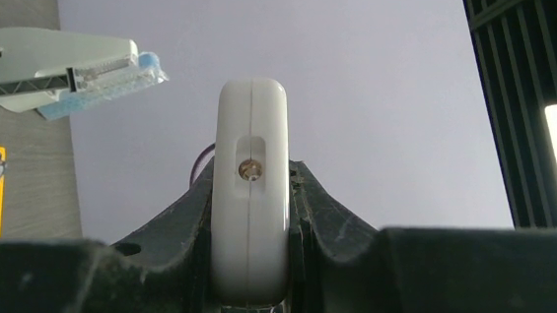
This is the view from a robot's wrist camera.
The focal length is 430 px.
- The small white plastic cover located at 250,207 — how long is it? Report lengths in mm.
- About 49 mm.
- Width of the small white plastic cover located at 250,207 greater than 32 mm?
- No.
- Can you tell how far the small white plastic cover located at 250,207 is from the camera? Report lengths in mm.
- About 92 mm.
